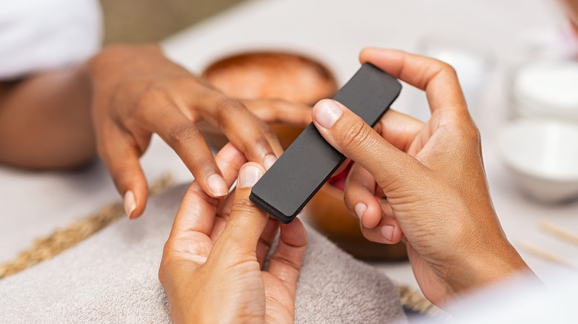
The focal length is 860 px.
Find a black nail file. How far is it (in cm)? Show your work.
Pixel: (317, 150)
Edges: (265, 211), (387, 73)
Apparent span = √((387 - 265)² + (211 - 73)²) = 184 px
Real span ≈ 9.3 cm
Distance = focal length × real span / apparent span = 860 × 9.3 / 184 = 43.5 cm
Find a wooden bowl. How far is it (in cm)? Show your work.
Pixel: (270, 84)
Edges: (203, 77), (335, 80)
Apparent span = √((335 - 203)² + (80 - 77)²) = 132 px
Real span ≈ 10.3 cm
Distance = focal length × real span / apparent span = 860 × 10.3 / 132 = 67.1 cm
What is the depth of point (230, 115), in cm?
46.9
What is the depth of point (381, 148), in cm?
41.7
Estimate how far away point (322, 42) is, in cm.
82.9
